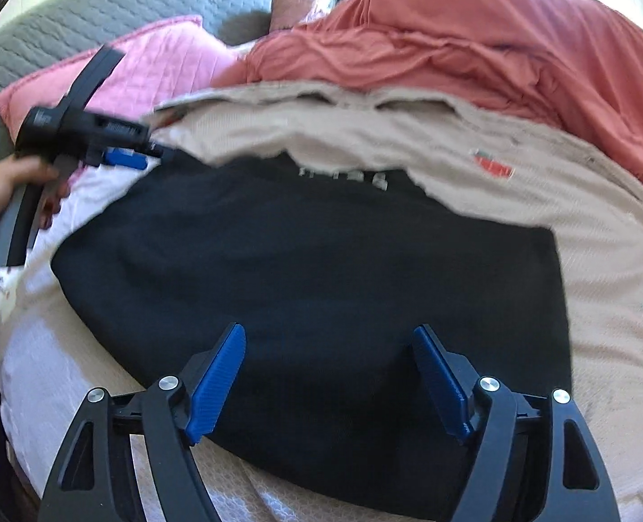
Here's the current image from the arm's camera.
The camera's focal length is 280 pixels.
Say the depth of the surface at (402, 108).
A: 736mm
B: 392mm
B

What distance is the surface at (386, 207) from the camera at?
A: 141mm
B: 204mm
C: 295mm
B

How far is the surface at (97, 301) from me, looking through this camera?
A: 154mm
B: 72mm
A

Is the surface at (505, 348) nearer to the point the photo was taken from than the surface at (434, 398)?
A: No
B: Yes
A

